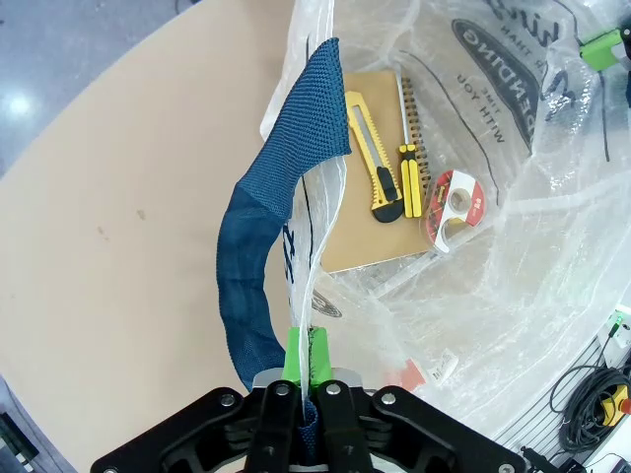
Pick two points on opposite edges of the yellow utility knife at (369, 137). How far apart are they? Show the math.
True span: about 13.5 cm
Edge pixels: (358, 93), (391, 221)
Apparent span = sqrt((391 - 358)^2 + (221 - 93)^2) = 132 px
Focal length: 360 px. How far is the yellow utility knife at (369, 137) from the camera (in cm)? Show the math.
Depth = focal length * true span / apparent span = 360 * 13.5 / 132 = 36.8 cm
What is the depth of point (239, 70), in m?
0.376
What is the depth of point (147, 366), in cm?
38.7
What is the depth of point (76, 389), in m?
0.381
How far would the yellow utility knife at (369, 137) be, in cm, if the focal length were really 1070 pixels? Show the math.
Depth = focal length * true span / apparent span = 1070 * 13.5 / 132 = 109.4 cm
